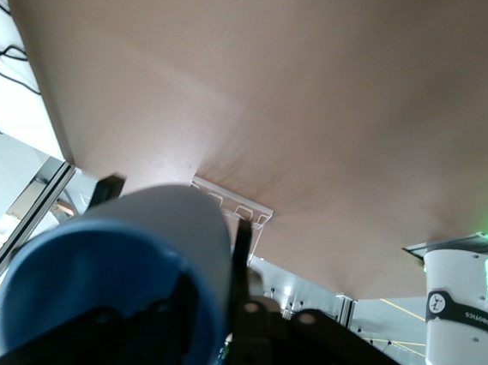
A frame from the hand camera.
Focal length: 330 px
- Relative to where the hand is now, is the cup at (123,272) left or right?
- left
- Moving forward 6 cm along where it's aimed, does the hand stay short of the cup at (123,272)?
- no
